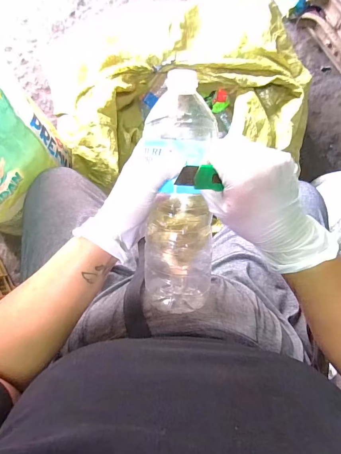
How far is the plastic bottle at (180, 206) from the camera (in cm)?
31.1
